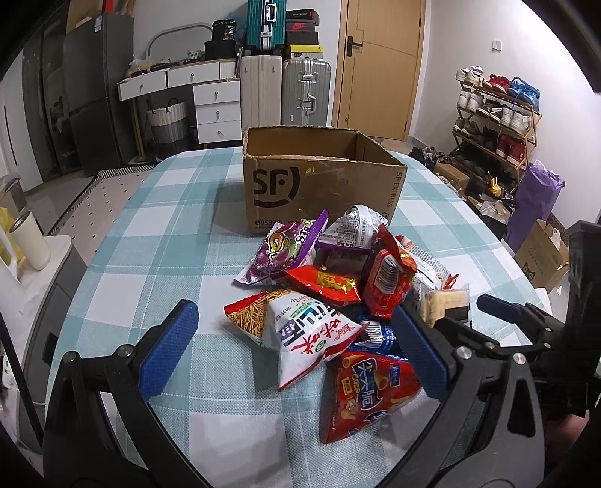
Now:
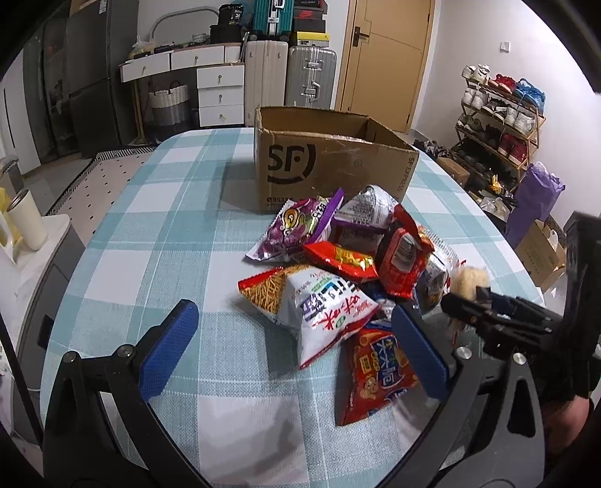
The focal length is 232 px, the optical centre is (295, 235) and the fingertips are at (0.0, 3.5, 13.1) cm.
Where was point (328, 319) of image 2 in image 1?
[306, 344]
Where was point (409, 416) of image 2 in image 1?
[394, 433]
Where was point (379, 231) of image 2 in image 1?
[365, 252]
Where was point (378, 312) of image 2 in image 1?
[362, 334]
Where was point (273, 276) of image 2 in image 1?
[256, 302]
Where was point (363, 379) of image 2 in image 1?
[344, 400]
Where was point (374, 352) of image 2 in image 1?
[355, 374]
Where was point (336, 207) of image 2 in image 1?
[320, 229]
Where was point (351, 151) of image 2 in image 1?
[336, 171]
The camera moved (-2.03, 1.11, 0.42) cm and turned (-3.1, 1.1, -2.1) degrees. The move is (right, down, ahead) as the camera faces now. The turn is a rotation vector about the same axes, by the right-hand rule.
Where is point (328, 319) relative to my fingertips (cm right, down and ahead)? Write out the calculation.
In image 1: (306, 344)
Lens distortion: small
With the camera's turn undone = (306, 344) rotated by (3.1, -1.1, 2.1) degrees = (298, 329)
Parallax in x = 298 - 328 = -30 px
Pixels from centre = 298 - 295 = 3 px
Depth = (focal length × move right - pixels from centre × move ahead) / parallax = (232 × (-2.03) - 3 × 0.42) / (-30) = (-470.96 - 1.26) / (-30) = -472.22 / (-30) = 15.7 cm
Right of the camera ≈ 2.4 cm
Down from the camera ≈ 6.0 cm
Offset = (right, down, depth) - fingertips = (2.4, 6.0, 15.7) - (0.0, 3.5, 13.1) = (2.4, 2.5, 2.6) cm
Would the fingertips close on that exact spot? no
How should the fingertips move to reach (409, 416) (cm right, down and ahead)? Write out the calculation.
In image 1: (394, 433)
Lens distortion: too large to triangulate
Depth ≈ 13.5 cm
Right of the camera ≈ 9.9 cm
Down from the camera ≈ 15.7 cm
Offset = (right, down, depth) - fingertips = (9.9, 15.7, 13.5) - (0.0, 3.5, 13.1) = (9.9, 12.2, 0.4) cm
Would the fingertips close on that exact spot? no
